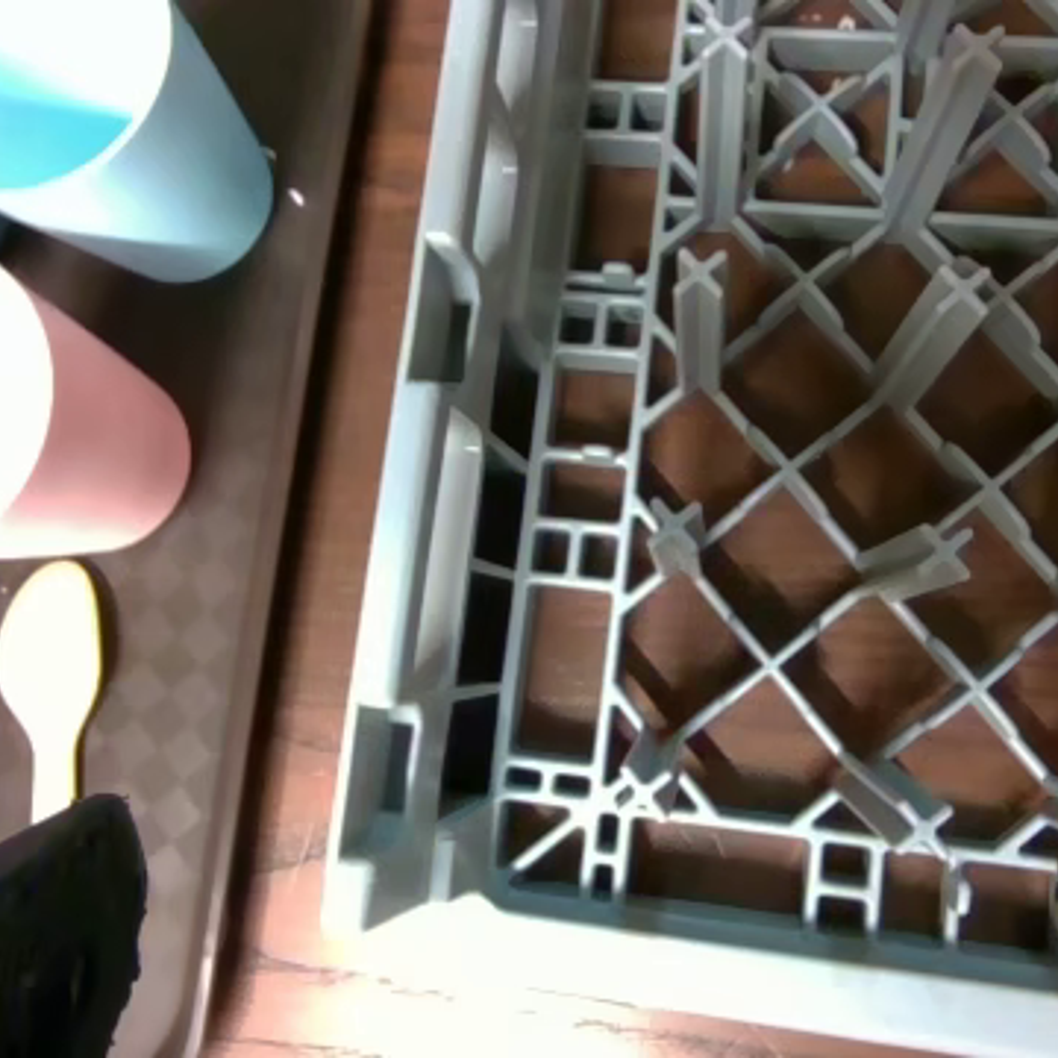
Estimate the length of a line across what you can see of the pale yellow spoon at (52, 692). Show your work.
True size ≈ 3.1 cm
Opposite edges: (1, 692), (98, 692)
Size in pixels = 98 − 1 = 97 px
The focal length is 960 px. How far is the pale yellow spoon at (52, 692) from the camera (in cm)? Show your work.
Depth = focal length × true size / size in pixels = 960 × 3.1 / 97 = 30.7 cm
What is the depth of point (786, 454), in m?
0.280
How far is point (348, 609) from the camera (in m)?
0.291
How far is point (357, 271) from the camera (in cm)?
30.5
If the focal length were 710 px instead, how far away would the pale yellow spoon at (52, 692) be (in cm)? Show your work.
Depth = focal length × true size / size in pixels = 710 × 3.1 / 97 = 22.7 cm
